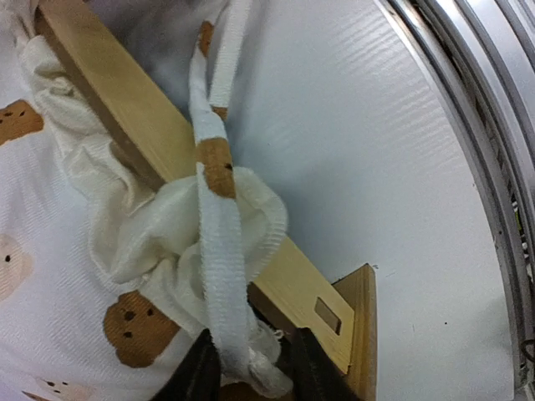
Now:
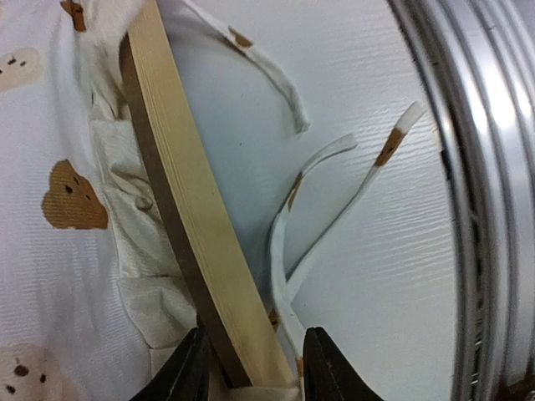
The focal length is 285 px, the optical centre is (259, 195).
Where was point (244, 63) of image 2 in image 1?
out of view
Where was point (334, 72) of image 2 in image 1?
out of view
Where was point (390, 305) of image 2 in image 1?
[358, 107]
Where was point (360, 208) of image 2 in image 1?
[278, 24]
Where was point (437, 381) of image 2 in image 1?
[464, 193]
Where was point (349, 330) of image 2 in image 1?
[326, 152]
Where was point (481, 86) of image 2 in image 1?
out of view
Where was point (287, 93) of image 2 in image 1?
out of view
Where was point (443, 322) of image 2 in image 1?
[433, 112]
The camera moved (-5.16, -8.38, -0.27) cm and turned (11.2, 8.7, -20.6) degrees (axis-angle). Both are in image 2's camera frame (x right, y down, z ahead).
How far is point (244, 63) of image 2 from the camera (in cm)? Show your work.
In image 1: out of view, so can't triangulate
Depth by eye ≈ 21.2 cm
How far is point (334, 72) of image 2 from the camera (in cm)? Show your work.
In image 1: out of view, so can't triangulate
Depth by eye ≈ 19.6 cm
